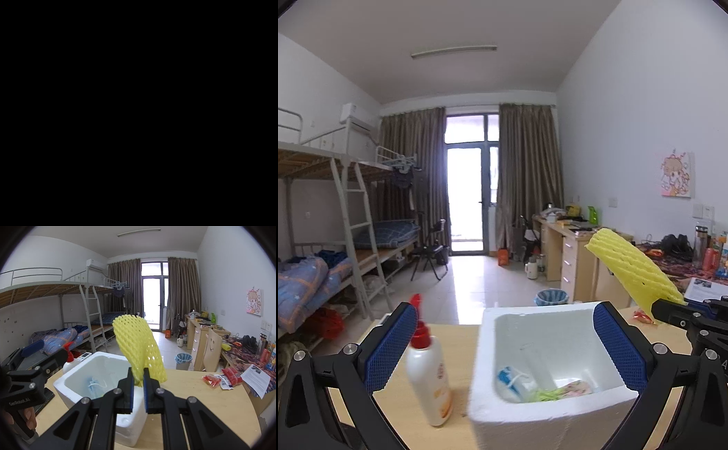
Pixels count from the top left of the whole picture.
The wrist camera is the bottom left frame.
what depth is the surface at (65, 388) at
15.2 cm
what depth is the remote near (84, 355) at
57.9 cm
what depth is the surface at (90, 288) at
184.1 cm
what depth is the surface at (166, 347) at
250.3 cm
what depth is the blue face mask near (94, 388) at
23.2 cm
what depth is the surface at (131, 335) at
14.2 cm
